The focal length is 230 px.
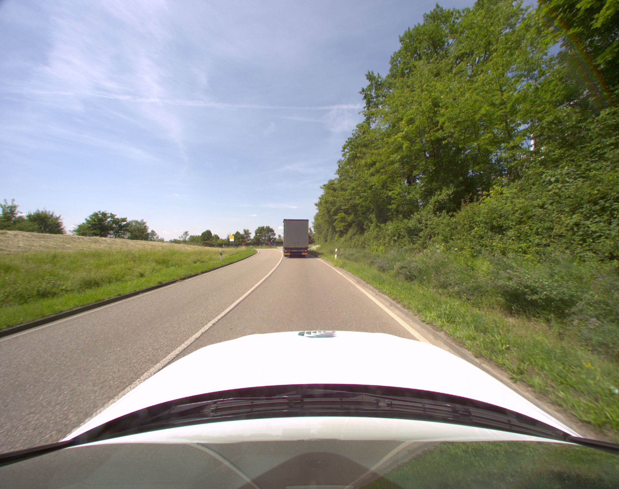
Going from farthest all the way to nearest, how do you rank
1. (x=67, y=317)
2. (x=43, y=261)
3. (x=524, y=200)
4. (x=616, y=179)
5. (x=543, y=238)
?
(x=43, y=261) > (x=524, y=200) > (x=543, y=238) > (x=67, y=317) > (x=616, y=179)

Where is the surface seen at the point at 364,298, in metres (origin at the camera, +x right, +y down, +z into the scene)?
(1.36, 1.47, 6.26)

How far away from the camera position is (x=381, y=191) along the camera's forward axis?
19.3 meters

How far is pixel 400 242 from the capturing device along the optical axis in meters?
13.9

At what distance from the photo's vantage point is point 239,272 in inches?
498

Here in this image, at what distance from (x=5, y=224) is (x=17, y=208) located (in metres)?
4.70

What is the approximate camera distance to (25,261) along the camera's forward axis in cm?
789

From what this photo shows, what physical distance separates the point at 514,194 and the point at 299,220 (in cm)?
1772

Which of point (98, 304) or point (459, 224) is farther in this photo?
point (459, 224)

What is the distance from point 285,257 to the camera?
25.8m

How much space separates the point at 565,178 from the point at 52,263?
1695 cm

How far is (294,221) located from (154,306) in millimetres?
17964

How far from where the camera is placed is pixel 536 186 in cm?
641

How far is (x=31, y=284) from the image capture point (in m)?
7.02

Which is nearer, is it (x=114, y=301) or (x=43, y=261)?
(x=114, y=301)

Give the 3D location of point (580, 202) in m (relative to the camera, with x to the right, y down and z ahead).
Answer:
(5.81, -0.87, 5.05)

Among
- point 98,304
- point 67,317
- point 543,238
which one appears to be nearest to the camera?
point 67,317

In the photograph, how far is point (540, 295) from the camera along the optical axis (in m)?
3.98

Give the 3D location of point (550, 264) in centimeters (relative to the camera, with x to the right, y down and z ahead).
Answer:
(437, 40, 428)

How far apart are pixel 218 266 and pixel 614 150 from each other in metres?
16.7

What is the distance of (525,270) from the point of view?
4470 millimetres

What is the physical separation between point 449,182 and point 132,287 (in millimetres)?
14317

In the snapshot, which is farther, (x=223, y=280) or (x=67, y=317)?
(x=223, y=280)
